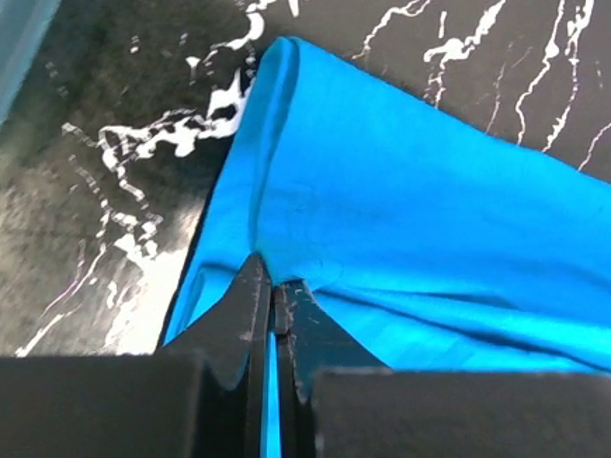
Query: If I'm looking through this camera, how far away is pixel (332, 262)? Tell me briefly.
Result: The camera is separated from pixel (332, 262) by 0.232 m.
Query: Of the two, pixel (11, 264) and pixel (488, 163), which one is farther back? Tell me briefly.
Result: Measured from the camera, the farther of pixel (11, 264) and pixel (488, 163) is pixel (488, 163).
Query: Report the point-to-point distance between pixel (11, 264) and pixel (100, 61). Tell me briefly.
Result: A straight line from pixel (11, 264) to pixel (100, 61) would be 0.082 m long.
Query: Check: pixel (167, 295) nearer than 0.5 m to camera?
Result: yes
